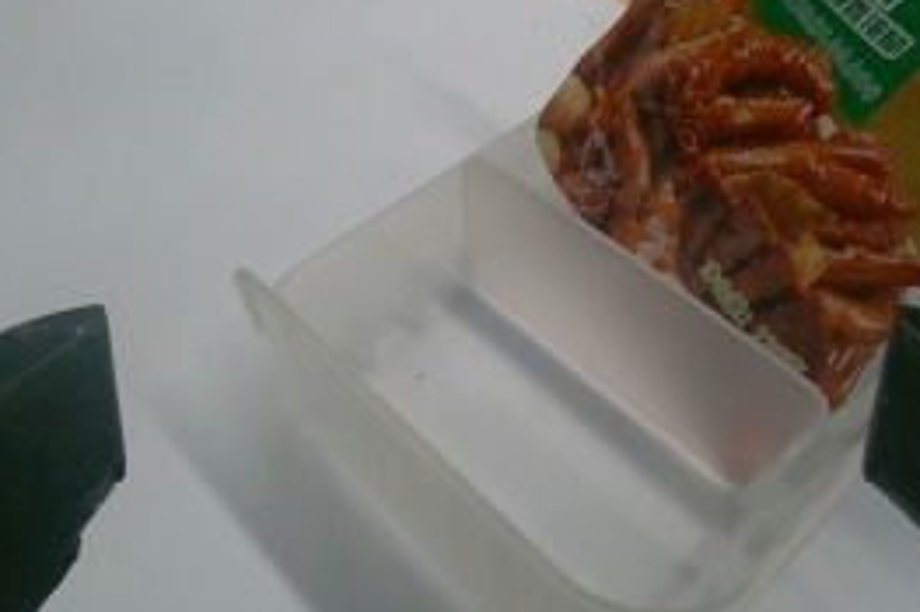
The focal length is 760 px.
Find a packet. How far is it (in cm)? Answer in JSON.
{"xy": [855, 120], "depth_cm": 19.1}
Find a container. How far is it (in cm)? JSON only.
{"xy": [599, 456], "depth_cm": 24.4}
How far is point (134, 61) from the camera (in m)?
0.388
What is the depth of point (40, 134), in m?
0.352
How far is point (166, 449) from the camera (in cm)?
24.7
